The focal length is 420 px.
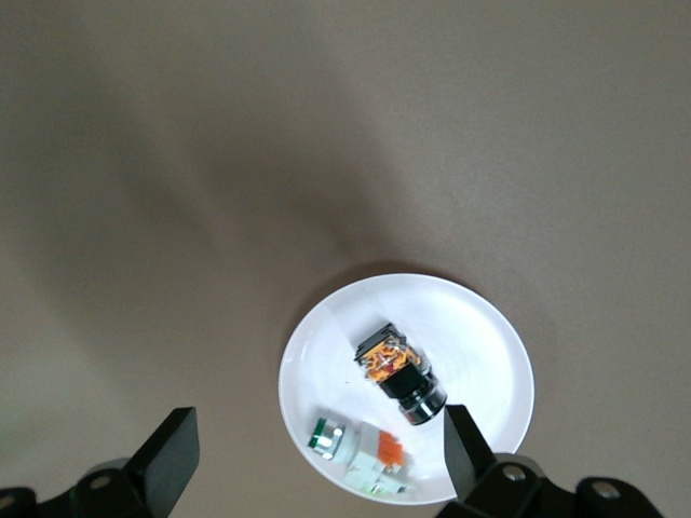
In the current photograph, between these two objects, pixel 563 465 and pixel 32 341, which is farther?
pixel 32 341

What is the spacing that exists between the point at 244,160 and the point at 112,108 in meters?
0.104

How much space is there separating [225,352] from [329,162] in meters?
0.169

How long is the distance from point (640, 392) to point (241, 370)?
11.85 inches

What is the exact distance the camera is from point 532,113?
0.899ft

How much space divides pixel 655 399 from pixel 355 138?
11.37 inches

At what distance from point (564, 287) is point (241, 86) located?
267 millimetres

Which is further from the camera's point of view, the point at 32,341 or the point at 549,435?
the point at 32,341

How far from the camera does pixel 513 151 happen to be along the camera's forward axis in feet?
0.919

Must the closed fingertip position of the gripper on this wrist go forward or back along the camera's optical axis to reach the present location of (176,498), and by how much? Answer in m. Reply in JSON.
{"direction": "back", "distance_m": 0.033}

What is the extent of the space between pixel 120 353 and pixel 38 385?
86 millimetres

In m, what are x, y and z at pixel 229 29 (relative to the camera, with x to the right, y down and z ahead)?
(-0.081, -0.158, 0.283)

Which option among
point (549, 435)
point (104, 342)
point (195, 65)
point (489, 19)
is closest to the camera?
point (489, 19)

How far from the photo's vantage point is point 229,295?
1.052 ft

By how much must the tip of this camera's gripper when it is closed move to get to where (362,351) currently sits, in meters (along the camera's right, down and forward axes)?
(0.021, 0.004, 0.129)

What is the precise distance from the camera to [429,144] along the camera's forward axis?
0.934 feet

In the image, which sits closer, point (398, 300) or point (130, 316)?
point (398, 300)

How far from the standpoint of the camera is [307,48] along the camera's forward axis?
28.0 cm

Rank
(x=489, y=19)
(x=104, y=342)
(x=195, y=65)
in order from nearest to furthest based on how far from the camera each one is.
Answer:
(x=489, y=19) → (x=195, y=65) → (x=104, y=342)

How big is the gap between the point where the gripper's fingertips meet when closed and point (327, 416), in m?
0.173

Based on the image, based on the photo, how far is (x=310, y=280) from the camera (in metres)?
0.312

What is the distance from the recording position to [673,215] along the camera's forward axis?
10.91 inches

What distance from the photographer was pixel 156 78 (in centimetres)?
29.4

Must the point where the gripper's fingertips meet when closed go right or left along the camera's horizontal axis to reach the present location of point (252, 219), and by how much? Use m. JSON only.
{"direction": "left", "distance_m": 0.060}

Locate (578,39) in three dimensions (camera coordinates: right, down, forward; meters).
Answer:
(0.146, -0.141, 0.263)

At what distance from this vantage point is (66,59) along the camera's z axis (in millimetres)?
298

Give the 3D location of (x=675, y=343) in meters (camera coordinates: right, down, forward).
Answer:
(0.232, 0.059, 0.293)
